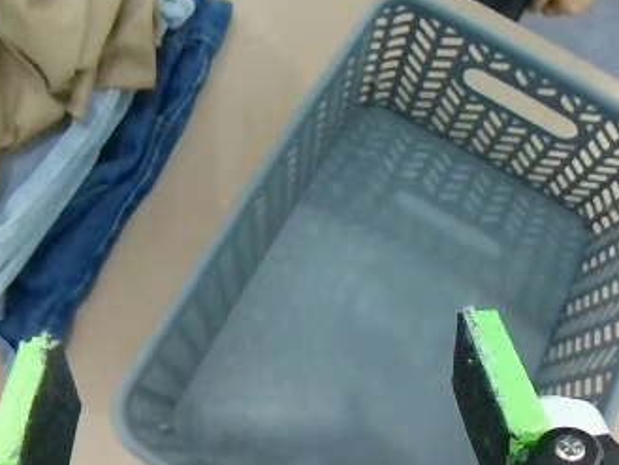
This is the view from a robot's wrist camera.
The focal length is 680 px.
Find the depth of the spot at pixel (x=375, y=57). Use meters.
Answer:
0.443 m.
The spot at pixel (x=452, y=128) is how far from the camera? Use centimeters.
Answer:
48.2 cm.
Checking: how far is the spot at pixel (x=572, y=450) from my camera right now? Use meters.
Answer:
0.087 m.
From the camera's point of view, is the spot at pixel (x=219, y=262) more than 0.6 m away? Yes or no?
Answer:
No.
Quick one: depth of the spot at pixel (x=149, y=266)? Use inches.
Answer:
18.2 in.
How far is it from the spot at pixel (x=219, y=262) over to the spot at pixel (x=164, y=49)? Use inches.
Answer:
7.5 in.
